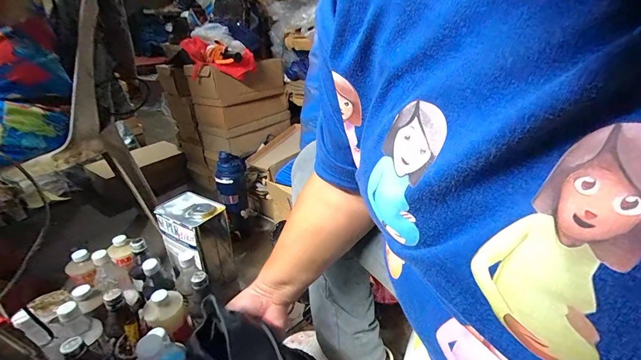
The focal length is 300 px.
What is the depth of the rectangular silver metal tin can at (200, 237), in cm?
80.6
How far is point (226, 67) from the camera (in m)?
0.952
